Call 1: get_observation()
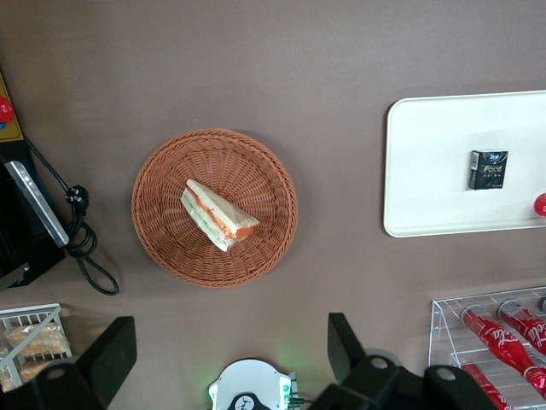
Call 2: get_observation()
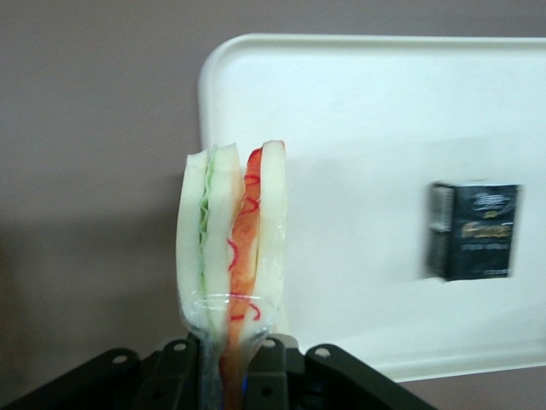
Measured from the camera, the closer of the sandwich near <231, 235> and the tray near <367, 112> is the sandwich.
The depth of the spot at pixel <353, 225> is 25.8cm.
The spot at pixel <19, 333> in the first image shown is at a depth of 68.3cm.
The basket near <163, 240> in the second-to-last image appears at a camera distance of 62.9cm.
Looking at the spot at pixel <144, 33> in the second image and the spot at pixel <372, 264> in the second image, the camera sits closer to the spot at pixel <144, 33> in the second image.
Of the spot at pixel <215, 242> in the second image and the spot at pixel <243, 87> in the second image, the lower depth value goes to the spot at pixel <215, 242> in the second image.
